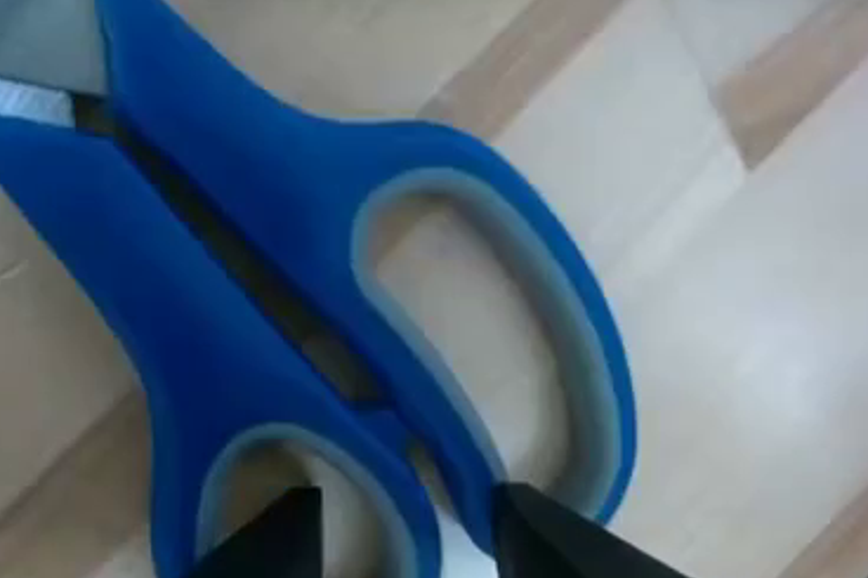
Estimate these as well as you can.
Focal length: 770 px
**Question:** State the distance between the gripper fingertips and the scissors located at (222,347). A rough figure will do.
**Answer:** 0.04 meters.

